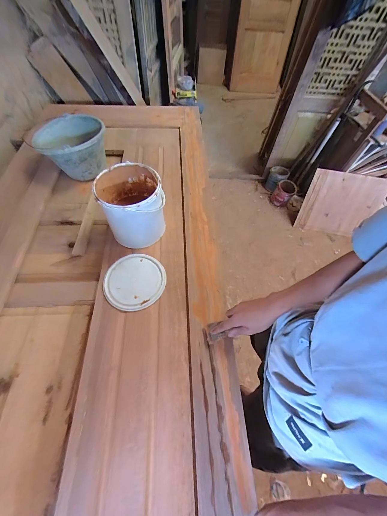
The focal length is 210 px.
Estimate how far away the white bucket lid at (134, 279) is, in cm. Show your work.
Endpoints: (103, 282), (166, 282)
True span ≈ 18.3 cm
Span in the image = 166 − 103 = 63 px
Distance = focal length × true span ÷ span in the image = 210 × 18.3 ÷ 63 = 61.0 cm
